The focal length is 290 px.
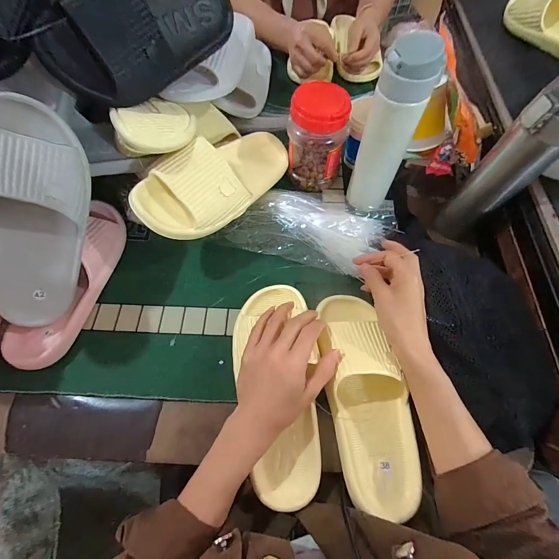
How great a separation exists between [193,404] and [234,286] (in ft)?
0.542

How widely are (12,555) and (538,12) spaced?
1.175 m

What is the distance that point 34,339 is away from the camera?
1.225 ft

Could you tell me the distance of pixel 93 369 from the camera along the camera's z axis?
371 mm

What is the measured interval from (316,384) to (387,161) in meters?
0.320

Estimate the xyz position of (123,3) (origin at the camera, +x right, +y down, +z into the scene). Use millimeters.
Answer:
(-179, -316, 338)

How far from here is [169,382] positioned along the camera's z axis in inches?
14.56

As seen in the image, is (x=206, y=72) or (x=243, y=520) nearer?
(x=243, y=520)

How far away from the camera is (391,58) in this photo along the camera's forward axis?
1.027ft

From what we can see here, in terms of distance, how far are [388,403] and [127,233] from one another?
45.9 cm

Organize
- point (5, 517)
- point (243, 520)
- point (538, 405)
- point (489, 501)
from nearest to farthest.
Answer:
point (489, 501)
point (243, 520)
point (538, 405)
point (5, 517)

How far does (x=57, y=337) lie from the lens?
0.382 m

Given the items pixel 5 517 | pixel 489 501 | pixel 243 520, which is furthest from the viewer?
pixel 5 517

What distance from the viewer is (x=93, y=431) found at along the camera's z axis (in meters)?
0.347

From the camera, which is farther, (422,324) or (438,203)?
(438,203)

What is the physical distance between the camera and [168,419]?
0.353 metres

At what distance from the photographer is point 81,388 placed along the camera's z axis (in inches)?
14.10

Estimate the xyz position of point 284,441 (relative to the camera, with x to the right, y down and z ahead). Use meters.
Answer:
(0.006, 0.186, 0.327)

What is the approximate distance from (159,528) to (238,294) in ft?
0.876

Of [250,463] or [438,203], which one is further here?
[438,203]

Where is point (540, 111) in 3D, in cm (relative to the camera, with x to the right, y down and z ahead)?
(26.8, -17.2, 30.1)

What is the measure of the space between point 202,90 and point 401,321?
0.461 metres

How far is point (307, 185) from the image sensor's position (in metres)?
0.504
